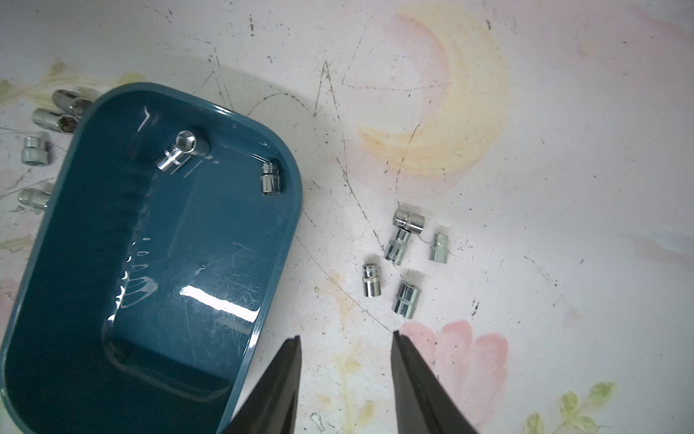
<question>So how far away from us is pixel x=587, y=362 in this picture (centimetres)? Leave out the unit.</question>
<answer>22.3</answer>
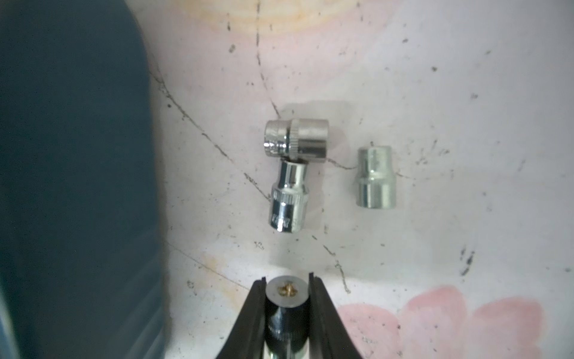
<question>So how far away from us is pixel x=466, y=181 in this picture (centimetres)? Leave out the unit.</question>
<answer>8.9</answer>
